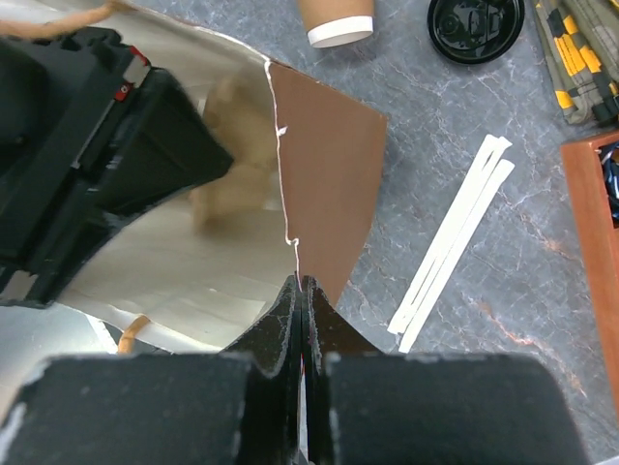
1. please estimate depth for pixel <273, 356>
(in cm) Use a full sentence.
The picture puts pixel <273, 356> at a depth of 7.5 centimeters.
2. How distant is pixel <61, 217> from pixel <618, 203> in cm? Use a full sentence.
A straight line from pixel <618, 203> to pixel <61, 217> would be 45.1 centimeters long.
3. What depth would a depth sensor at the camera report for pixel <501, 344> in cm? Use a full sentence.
Seen from the camera, pixel <501, 344> lies at a depth of 43.3 centimeters.
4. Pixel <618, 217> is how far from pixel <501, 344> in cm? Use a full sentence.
The distance of pixel <501, 344> from pixel <618, 217> is about 17.8 centimeters.
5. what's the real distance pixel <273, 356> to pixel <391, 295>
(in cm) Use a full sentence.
Pixel <391, 295> lies at a distance from pixel <273, 356> of about 37.5 centimeters.
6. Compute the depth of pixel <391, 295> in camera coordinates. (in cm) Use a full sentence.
Measured from the camera, pixel <391, 295> is 43.3 centimeters away.
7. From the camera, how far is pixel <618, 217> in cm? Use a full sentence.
The distance between the camera and pixel <618, 217> comes out to 35.9 centimeters.
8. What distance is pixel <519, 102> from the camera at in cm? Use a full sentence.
Judging by eye, pixel <519, 102> is 39.3 centimeters from the camera.
